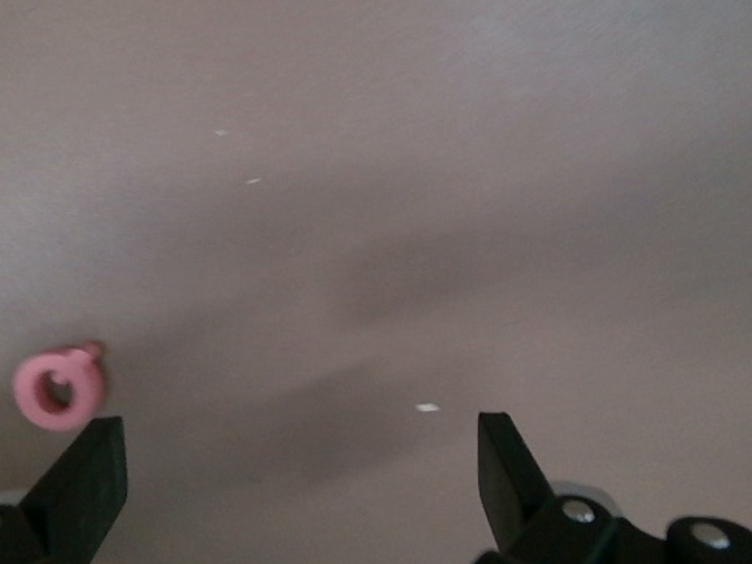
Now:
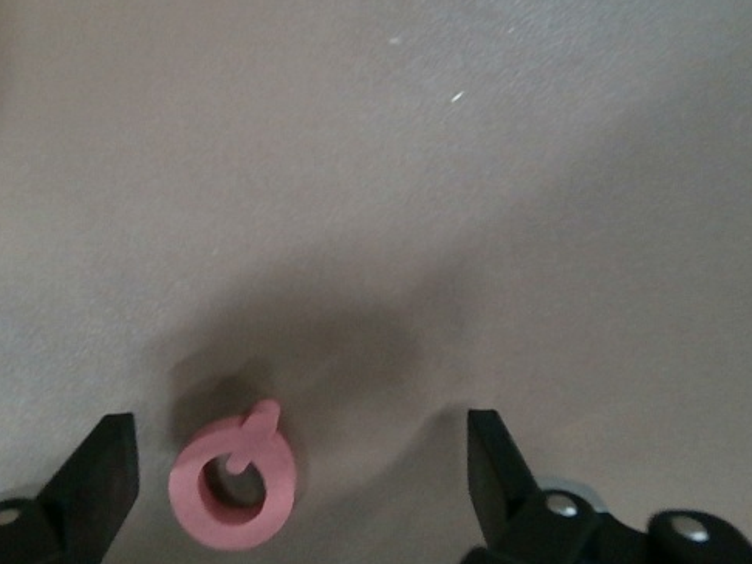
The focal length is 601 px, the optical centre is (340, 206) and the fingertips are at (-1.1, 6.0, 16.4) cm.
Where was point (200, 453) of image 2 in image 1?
[38, 366]
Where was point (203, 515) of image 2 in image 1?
[33, 403]
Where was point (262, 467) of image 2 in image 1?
[75, 384]
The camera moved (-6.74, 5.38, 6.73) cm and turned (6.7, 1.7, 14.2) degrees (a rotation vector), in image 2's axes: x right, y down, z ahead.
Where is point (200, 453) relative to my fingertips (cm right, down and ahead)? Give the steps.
Same point in image 1: (38, 366)
Lens distortion: small
Without the rotation = (38, 366) rotated by (-6.7, -1.7, -14.2) degrees = (61, 524)
Shift in x = 61 - 200 = -139 px
Pixels from centre = 61 - 340 = -279 px
Depth = (focal length * move right - pixels from centre * move ahead) / shift = (601 * (-6.74) - (-279) * 6.73) / (-139) = (-4050.74 - (-1877.67)) / (-139) = -2173.07 / (-139) = 15.6 cm
Right of the camera = (x - centre x) * depth / focal length = (200 - 340) * 15.6 / 601 = -3.6 cm
Down from the camera = (y - centre y) * depth / focal length = (453 - 206) * 15.6 / 601 = 6.4 cm
Offset = (right, down, depth) - fingertips = (-3.6, 6.4, 15.6) - (-1.1, 6.0, 16.4) = (-2.5, 0.4, -0.8) cm
Is that point where the fingertips would close? maybe
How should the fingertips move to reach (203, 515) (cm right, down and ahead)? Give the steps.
Same point in image 1: (33, 403)
Lens distortion: small
Without the rotation = (33, 403) rotated by (-6.7, -1.7, -14.2) degrees = (64, 566)
Shift in x = 64 - 203 = -139 px
Pixels from centre = 64 - 340 = -276 px
Depth = (focal length * move right - pixels from centre * move ahead) / shift = (601 * (-6.74) - (-276) * 6.73) / (-139) = (-4050.74 - (-1857.48)) / (-139) = -2193.26 / (-139) = 15.8 cm
Right of the camera = (x - centre x) * depth / focal length = (203 - 340) * 15.8 / 601 = -3.6 cm
Down from the camera = (y - centre y) * depth / focal length = (515 - 206) * 15.8 / 601 = 8.1 cm
Offset = (right, down, depth) - fingertips = (-3.6, 8.1, 15.8) - (-1.1, 6.0, 16.4) = (-2.5, 2.1, -0.6) cm
Is that point where the fingertips would close? no
